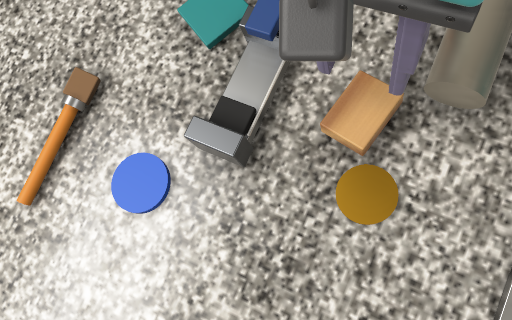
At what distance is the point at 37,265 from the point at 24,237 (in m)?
0.04

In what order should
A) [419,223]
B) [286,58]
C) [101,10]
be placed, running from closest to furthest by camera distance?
[286,58] → [419,223] → [101,10]

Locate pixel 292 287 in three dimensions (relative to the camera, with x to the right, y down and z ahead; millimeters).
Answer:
(36, 124, 433)

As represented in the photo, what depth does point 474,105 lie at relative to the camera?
1.375 feet

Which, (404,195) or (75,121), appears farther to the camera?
(75,121)

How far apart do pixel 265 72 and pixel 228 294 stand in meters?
0.23

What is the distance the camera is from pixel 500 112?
43.0cm

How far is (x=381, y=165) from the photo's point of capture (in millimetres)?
443

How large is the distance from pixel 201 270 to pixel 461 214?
0.26 metres

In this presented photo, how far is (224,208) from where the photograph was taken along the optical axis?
1.538ft

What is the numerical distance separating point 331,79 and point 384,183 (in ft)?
0.41

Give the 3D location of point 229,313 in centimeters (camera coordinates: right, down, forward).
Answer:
(-2.6, 15.2, 44.0)

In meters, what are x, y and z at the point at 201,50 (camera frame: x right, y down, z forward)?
(-0.064, -0.129, 0.525)

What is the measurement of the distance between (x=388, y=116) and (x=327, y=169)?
80mm

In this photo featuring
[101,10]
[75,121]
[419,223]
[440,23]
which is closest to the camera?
[440,23]

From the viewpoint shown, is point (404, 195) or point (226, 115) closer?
point (404, 195)

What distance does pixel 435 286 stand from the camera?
40.5cm

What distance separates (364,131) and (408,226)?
100 millimetres

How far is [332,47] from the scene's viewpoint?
153mm

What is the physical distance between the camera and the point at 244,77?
0.48m

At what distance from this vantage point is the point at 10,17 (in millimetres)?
607

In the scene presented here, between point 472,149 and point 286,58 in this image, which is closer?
point 286,58

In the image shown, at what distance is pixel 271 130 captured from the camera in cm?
47.9
